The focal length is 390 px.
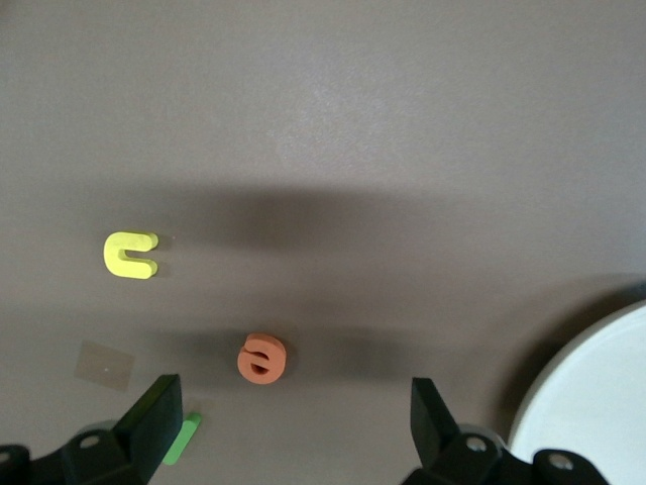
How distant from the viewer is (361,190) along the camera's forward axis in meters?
0.198

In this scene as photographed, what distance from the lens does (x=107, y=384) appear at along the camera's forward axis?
218 millimetres

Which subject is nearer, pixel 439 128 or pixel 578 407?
pixel 439 128

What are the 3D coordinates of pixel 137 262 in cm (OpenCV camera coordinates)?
(-9.5, 0.9, 19.7)

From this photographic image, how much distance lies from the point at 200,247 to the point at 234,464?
13.1 centimetres

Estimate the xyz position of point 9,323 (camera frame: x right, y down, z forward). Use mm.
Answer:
(-172, 43, 211)

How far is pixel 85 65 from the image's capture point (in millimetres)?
186

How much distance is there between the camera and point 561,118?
0.630 feet

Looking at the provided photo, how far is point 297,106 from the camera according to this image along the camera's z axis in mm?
190

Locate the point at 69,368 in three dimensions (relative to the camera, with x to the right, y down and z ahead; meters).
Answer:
(-0.143, 0.069, 0.216)

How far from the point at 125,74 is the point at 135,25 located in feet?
0.074

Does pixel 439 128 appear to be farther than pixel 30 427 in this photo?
No

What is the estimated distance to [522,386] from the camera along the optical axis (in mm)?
218

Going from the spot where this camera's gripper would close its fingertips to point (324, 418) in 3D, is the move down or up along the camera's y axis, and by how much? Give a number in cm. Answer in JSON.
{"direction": "down", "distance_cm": 4.0}

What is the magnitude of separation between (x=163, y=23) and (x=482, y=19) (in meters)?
0.152

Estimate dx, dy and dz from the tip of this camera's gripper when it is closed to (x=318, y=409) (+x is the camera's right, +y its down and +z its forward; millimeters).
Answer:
(7, 34, 58)

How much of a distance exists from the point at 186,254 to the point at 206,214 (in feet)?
0.078

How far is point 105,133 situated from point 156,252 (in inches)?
2.50

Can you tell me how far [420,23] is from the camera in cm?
18.4

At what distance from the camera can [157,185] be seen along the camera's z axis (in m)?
0.197

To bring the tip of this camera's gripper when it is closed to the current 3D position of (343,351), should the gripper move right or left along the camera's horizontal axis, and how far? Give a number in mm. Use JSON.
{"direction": "right", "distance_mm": 21}

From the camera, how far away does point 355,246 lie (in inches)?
8.02

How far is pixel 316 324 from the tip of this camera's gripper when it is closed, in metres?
0.051

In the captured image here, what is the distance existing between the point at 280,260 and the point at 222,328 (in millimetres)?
50

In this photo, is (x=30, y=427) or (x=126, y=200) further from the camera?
(x=30, y=427)
